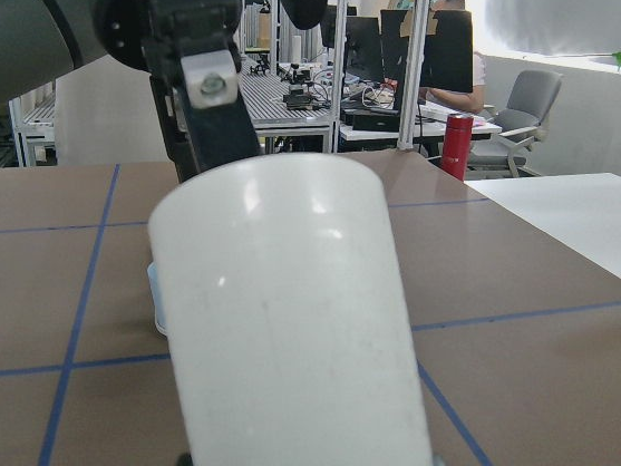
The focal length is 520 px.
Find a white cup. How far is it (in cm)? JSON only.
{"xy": [290, 338], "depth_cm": 12.8}
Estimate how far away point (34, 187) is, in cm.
114.6
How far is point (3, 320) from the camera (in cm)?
67.6
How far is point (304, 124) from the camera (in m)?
2.005
